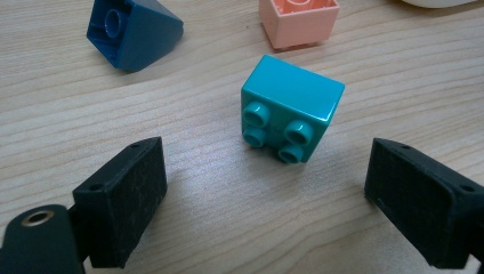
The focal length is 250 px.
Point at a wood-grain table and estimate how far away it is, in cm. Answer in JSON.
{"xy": [200, 217], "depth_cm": 9.6}
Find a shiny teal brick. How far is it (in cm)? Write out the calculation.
Pixel: (292, 105)
Edge pixels: (241, 91), (327, 128)
Size in the image = sqrt((327 - 241)**2 + (128 - 91)**2) = 94 px
Physical size ~ 3.2 cm
Depth = focal length * physical size / size in the image = 250 * 3.2 / 94 = 8.5 cm
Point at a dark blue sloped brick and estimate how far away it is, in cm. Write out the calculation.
Pixel: (134, 31)
Edge pixels: (87, 35), (182, 35)
Size in the image = 182 - 87 = 95 px
Physical size ~ 4.7 cm
Depth = focal length * physical size / size in the image = 250 * 4.7 / 95 = 12.4 cm
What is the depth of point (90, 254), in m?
0.061
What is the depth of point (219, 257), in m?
0.090
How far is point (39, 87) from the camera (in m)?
0.127
